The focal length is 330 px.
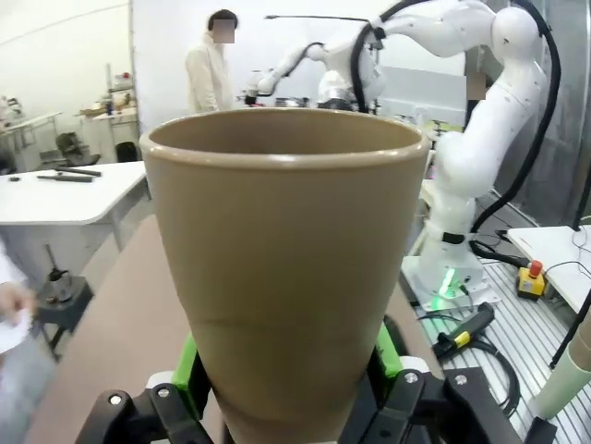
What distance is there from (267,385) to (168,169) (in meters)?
0.067

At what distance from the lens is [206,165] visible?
60 mm

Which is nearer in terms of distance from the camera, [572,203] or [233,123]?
[233,123]

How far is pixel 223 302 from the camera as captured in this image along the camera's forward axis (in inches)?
3.06

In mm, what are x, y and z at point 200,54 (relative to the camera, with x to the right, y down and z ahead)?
(-592, -1148, 1960)

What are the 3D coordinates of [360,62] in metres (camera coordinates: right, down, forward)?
(0.153, -0.360, 0.659)

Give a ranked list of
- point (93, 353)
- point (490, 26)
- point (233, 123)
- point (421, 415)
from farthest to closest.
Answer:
point (490, 26) > point (93, 353) > point (233, 123) > point (421, 415)

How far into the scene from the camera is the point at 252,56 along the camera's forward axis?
2.751 m

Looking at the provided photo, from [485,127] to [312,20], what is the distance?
257.1cm

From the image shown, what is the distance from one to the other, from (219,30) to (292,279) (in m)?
2.400

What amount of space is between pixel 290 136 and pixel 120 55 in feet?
15.901

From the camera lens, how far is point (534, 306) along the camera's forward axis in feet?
2.398

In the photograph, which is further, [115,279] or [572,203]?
[572,203]

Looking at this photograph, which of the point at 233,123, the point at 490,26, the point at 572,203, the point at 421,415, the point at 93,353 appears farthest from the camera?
the point at 572,203

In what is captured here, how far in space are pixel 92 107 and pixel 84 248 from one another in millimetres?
2205

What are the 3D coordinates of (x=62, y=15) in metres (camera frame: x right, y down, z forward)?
(-3.367, -3.137, 3.372)

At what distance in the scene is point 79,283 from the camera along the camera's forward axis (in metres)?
1.309

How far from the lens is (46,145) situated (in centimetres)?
397.5

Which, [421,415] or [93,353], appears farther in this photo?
[93,353]

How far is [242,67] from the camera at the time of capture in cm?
279.2

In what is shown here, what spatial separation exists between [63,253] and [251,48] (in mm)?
2395

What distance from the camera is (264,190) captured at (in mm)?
61

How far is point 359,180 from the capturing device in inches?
2.44
